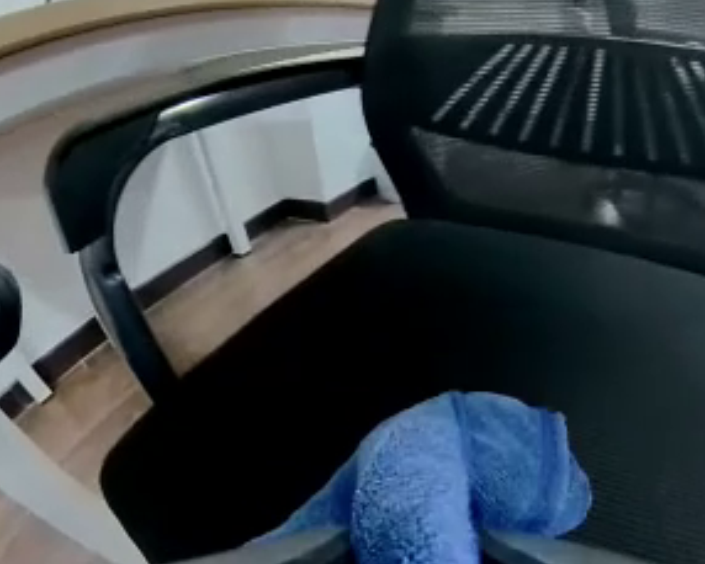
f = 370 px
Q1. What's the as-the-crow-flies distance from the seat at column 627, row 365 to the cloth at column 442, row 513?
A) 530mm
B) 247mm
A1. B) 247mm

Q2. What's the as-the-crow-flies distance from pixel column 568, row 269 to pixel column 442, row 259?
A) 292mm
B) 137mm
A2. B) 137mm

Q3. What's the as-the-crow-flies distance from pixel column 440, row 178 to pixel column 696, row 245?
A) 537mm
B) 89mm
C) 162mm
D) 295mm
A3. D) 295mm

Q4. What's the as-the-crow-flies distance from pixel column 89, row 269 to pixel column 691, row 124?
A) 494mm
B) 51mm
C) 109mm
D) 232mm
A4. A) 494mm

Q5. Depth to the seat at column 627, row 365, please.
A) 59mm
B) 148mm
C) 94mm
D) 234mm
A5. D) 234mm

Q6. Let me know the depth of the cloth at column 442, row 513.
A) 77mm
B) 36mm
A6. A) 77mm

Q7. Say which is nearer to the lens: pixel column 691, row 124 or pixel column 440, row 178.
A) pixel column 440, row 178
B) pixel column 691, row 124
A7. B) pixel column 691, row 124

